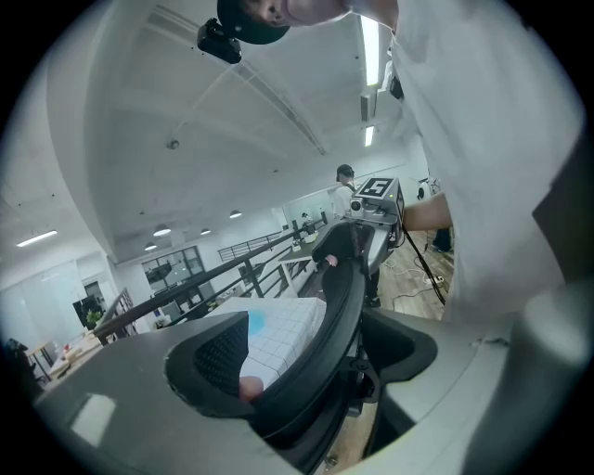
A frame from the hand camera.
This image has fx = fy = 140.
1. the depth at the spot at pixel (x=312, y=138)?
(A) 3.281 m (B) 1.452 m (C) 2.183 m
A
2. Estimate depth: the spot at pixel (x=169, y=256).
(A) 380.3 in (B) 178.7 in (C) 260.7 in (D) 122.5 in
B
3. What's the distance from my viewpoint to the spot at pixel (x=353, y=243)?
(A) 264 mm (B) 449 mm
A
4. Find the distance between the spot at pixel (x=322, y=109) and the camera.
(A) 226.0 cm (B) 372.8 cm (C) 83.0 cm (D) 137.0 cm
A
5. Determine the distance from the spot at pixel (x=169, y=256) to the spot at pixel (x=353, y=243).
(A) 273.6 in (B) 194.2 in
A
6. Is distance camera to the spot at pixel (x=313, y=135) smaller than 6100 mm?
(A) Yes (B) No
A
